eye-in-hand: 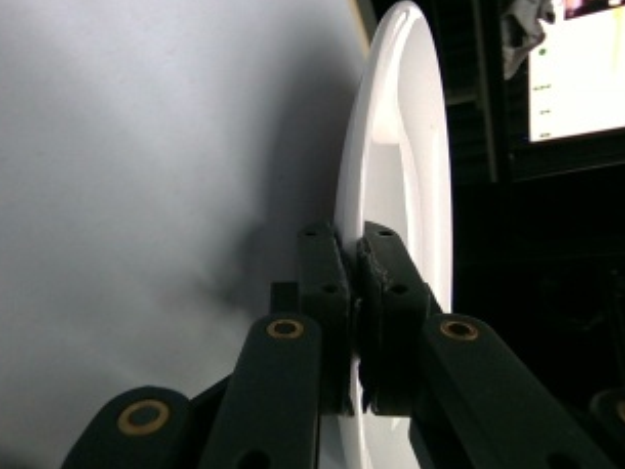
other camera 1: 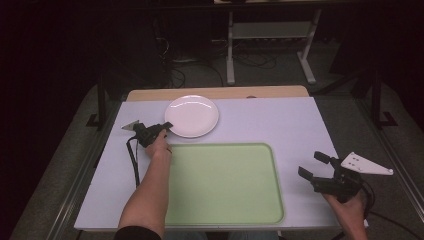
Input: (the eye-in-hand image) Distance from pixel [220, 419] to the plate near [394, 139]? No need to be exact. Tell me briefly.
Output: They're about 184 millimeters apart.
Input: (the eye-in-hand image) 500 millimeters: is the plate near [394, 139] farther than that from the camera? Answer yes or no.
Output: No.
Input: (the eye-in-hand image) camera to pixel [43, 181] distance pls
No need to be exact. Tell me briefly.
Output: Maybe 65 millimeters.
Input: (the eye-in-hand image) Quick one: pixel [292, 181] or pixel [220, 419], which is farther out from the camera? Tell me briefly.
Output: The farther one is pixel [292, 181].
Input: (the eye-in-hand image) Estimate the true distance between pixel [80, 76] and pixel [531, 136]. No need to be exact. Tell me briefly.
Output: About 1900 millimeters, straight-line.
